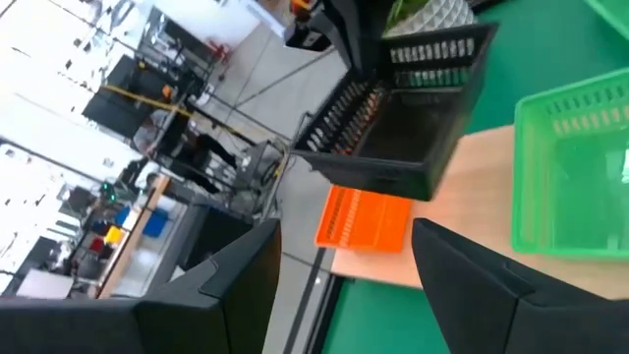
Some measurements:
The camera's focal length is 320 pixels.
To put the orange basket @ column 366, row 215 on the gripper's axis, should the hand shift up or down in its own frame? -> down
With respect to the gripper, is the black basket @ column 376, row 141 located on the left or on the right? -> right
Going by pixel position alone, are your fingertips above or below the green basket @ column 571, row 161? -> below
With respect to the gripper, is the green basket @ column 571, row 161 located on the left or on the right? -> right
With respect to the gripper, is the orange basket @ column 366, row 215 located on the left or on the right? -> right
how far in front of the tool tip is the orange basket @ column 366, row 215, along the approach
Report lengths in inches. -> 12.7 in
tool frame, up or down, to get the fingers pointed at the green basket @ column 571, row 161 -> down
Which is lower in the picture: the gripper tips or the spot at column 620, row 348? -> the spot at column 620, row 348
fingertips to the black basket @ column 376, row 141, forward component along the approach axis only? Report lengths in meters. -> 0.185 m
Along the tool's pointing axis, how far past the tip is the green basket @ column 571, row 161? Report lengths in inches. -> 7.4 in
